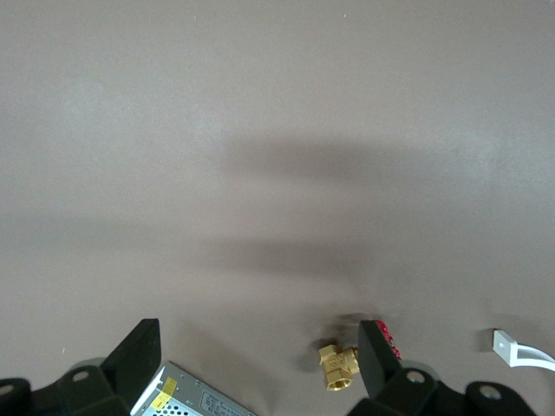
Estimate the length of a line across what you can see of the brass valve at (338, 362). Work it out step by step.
Physical size ≈ 4.0 cm
Edges: (337, 345), (341, 389)
Size in pixels = sqrt((341 - 337)^2 + (389 - 345)^2) = 44 px
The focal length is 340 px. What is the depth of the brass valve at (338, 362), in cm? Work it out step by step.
Distance = focal length * physical size / size in pixels = 340 * 4.0 / 44 = 30.9 cm
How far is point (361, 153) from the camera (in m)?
0.30
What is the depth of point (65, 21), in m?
0.27
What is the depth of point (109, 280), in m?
0.31
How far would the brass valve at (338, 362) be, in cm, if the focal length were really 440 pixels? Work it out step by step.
Distance = focal length * physical size / size in pixels = 440 * 4.0 / 44 = 40.0 cm
